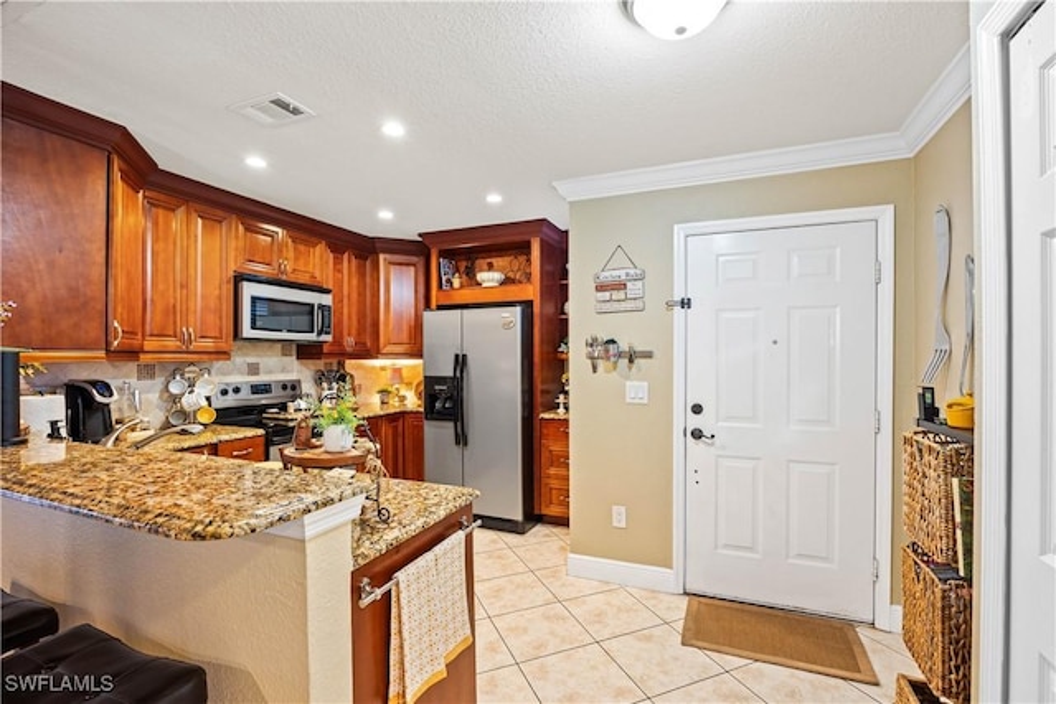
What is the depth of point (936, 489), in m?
1.37
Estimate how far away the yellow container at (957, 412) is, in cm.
136.7
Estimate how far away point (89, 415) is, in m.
2.49
